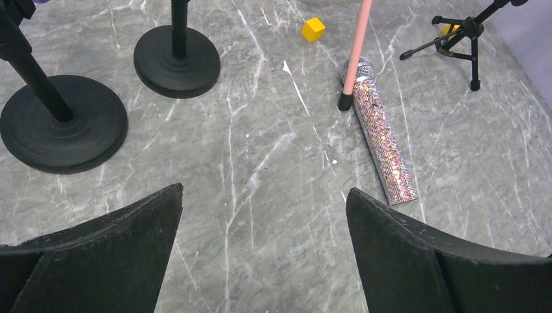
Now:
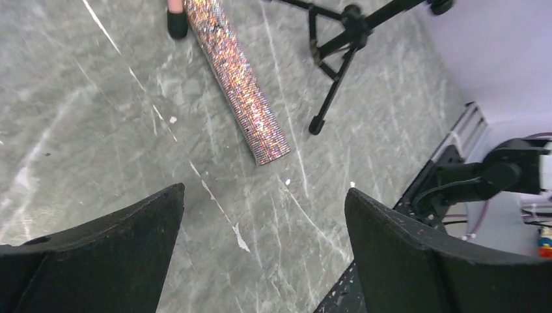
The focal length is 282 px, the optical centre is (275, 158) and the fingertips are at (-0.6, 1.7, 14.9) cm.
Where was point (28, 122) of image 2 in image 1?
[260, 148]
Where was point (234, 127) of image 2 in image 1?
[374, 175]
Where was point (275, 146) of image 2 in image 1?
[406, 192]
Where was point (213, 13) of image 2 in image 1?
[373, 96]
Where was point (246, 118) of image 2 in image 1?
[386, 168]
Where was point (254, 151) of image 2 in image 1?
[388, 194]
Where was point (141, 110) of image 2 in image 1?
[316, 152]
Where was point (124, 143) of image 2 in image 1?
[304, 171]
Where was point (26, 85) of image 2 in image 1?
[262, 128]
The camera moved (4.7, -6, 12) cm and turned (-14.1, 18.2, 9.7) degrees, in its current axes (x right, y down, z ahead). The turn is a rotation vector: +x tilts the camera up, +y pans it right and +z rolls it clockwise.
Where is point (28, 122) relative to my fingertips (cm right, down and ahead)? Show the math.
Match in image 1: (260, 148)
Lens distortion: small
Without the rotation = (260, 148) rotated by (14.1, -18.2, -9.7) degrees = (155, 84)
Parallax in x = 155 - 28 = 127 px
Pixels from centre = 155 - 275 = -120 px
Depth = (focal length · move right - pixels from centre · move ahead) / parallax = (282 · 4.7 - (-120) · 12) / 127 = (1325.4 - (-1440)) / 127 = 2765.4 / 127 = 21.8 cm
Right of the camera ≈ -19.3 cm
Down from the camera ≈ -2.8 cm
Offset = (right, down, depth) - fingertips = (-19.3, -2.8, 21.8) - (-0.6, 1.7, 14.9) = (-18.7, -4.5, 6.9) cm
Between the fingers? no
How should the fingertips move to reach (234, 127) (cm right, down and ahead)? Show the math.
Match in image 1: (374, 175)
Lens distortion: small
Without the rotation = (374, 175) rotated by (14.1, -18.2, -9.7) degrees = (277, 97)
Parallax in x = 277 - 234 = 43 px
Pixels from centre = 277 - 275 = 2 px
Depth = (focal length · move right - pixels from centre · move ahead) / parallax = (282 · 4.7 - 2 · 12) / 43 = (1325.4 - 24) / 43 = 1301.4 / 43 = 30.3 cm
Right of the camera = (x - centre x) · depth / focal length = (234 - 275) · 30.3 / 282 = -4.4 cm
Down from the camera = (y - centre y) · depth / focal length = (127 - 158) · 30.3 / 282 = -3.3 cm
Offset = (right, down, depth) - fingertips = (-4.4, -3.3, 30.3) - (-0.6, 1.7, 14.9) = (-3.8, -5.0, 15.4) cm
Between the fingers? no
